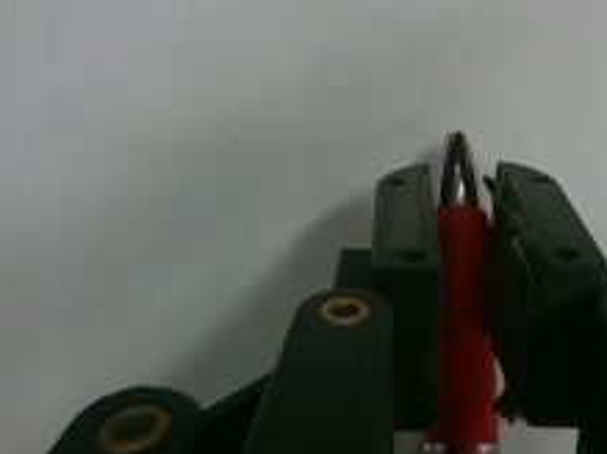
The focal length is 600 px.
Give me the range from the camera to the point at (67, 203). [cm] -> approximately 12.2 centimeters
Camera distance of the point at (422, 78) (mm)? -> approximately 123 millimeters
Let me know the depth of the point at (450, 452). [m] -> approximately 0.088 meters
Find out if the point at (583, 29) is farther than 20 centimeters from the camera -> no
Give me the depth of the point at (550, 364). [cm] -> approximately 7.5 centimeters
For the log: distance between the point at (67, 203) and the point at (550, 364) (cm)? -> approximately 9.2 centimeters
